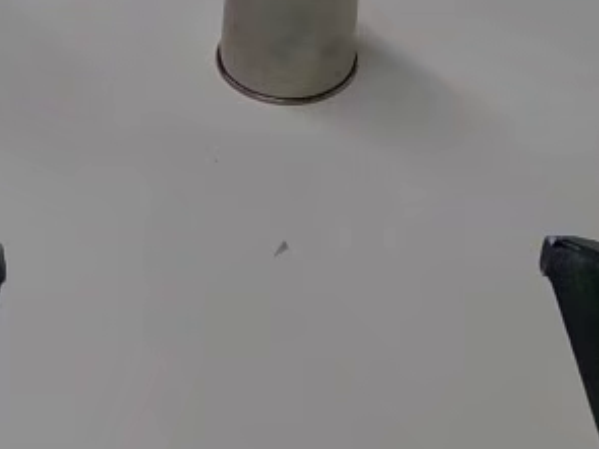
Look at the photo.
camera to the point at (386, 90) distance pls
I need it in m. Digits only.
0.323
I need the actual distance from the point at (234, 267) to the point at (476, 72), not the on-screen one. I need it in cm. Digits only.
14.1
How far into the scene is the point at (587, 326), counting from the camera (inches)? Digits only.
3.9
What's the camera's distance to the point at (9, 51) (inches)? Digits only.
12.7
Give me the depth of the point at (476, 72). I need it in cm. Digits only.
33.4
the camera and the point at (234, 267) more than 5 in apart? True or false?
true
